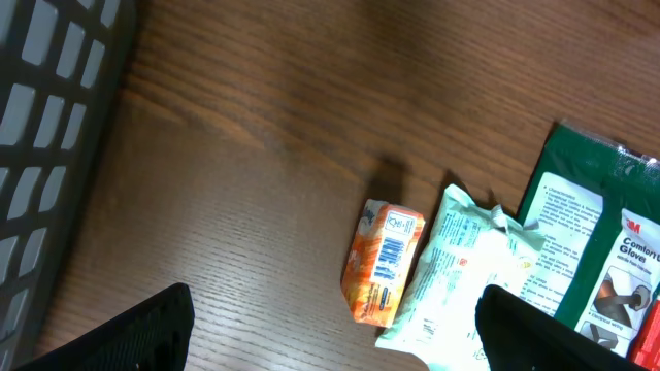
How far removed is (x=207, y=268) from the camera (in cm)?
24.5

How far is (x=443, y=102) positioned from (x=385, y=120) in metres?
0.05

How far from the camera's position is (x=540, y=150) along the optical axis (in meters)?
0.27

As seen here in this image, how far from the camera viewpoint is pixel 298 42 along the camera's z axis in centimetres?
24.7

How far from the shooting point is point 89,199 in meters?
0.23

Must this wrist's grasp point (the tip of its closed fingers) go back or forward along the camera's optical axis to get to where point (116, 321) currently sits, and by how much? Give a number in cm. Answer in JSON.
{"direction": "back", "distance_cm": 2.5}

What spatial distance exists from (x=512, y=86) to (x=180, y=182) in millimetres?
265

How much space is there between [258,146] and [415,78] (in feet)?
0.43

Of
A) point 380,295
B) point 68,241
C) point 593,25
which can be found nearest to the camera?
point 380,295

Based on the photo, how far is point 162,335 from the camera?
8.0cm

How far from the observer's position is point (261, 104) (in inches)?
9.66

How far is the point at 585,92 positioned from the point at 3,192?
38.2 cm

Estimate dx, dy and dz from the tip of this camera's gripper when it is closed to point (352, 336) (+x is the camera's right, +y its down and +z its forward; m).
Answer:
(0.016, 0.082, 0.161)

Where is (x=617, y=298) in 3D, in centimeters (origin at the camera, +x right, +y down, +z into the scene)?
(22.1, 8.8, 25.7)

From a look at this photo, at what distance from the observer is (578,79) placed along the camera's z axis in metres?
0.27

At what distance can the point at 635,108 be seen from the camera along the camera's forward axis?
27.6cm

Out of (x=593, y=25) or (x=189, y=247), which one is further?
(x=593, y=25)

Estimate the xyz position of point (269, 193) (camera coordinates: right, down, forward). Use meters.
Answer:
(-0.047, 0.006, 0.248)

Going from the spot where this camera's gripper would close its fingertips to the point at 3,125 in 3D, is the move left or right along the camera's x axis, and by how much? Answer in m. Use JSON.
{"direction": "left", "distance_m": 0.132}

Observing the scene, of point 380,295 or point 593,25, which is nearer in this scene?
point 380,295

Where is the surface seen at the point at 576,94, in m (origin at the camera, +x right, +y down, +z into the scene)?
(0.199, -0.074, 0.270)

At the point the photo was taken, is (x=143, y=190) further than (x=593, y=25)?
No

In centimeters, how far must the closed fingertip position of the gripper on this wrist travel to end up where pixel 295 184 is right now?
16.0

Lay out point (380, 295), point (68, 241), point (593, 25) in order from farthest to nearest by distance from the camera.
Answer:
point (593, 25) > point (68, 241) > point (380, 295)

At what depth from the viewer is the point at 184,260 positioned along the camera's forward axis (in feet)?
0.80

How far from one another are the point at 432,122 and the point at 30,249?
268 mm

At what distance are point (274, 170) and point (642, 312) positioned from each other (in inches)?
12.06
